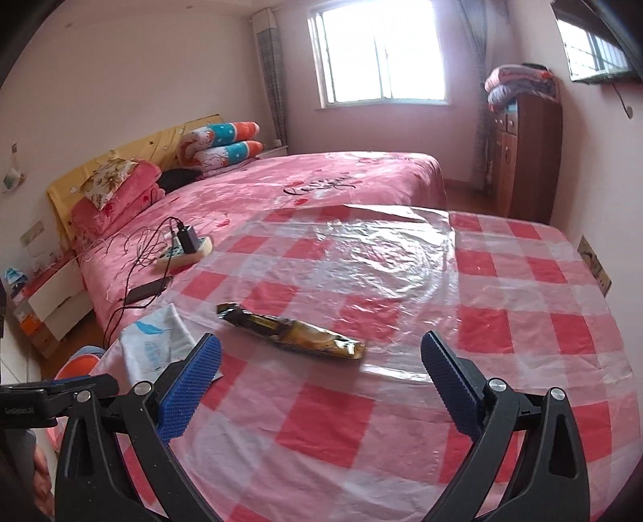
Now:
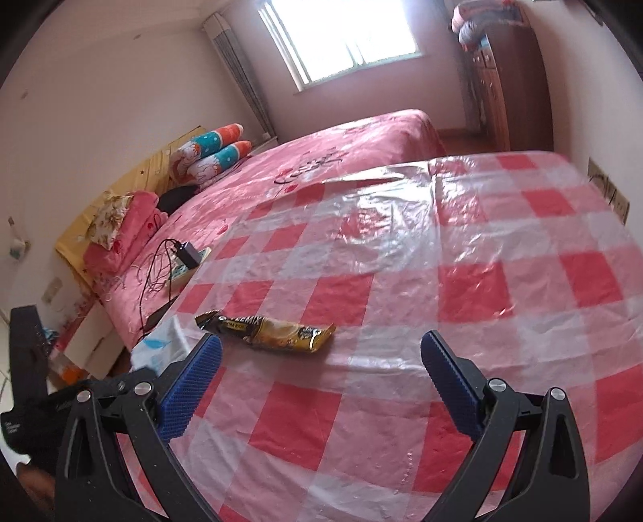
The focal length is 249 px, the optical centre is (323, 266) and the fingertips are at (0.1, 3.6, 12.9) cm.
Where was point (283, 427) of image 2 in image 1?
[315, 426]
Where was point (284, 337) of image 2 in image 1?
[321, 342]
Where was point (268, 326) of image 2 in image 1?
[303, 329]
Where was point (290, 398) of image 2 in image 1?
[323, 399]
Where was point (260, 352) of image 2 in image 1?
[288, 352]
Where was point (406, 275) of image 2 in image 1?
[430, 307]
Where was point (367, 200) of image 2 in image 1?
[391, 234]
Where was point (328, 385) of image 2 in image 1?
[362, 391]
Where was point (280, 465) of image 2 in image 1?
[312, 464]
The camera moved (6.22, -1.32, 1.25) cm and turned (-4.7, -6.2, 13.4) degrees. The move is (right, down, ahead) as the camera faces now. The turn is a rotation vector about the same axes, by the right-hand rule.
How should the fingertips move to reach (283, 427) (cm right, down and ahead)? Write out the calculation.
Match in image 1: (315, 426)
Lens distortion: too large to triangulate
Depth by eye ~ 14.1 cm
Right of the camera ~ -2.7 cm
Down from the camera ~ 10.9 cm
Offset = (right, down, depth) - fingertips = (-2.7, 10.9, 14.1) - (0.1, 3.6, 12.9) = (-2.8, 7.3, 1.2) cm
Between the fingers? no
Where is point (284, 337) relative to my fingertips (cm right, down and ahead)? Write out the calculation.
Match in image 1: (321, 342)
Lens distortion: small
Without the rotation = (321, 342) rotated by (4.7, 6.2, -13.4) degrees = (363, 316)
Disparity in x = 363 - 284 = 79 px
Pixels from centre = 363 - 323 = 40 px
Depth = (focal length * move right - pixels from centre * move ahead) / disparity = (249 * 6.22 - 40 * 1.25) / 79 = (1548.78 - 50) / 79 = 1498.78 / 79 = 19.0 cm
Right of the camera ~ -3.1 cm
Down from the camera ~ 5.7 cm
Offset = (right, down, depth) - fingertips = (-3.1, 5.7, 19.0) - (0.1, 3.6, 12.9) = (-3.2, 2.1, 6.1) cm
Between the fingers? no
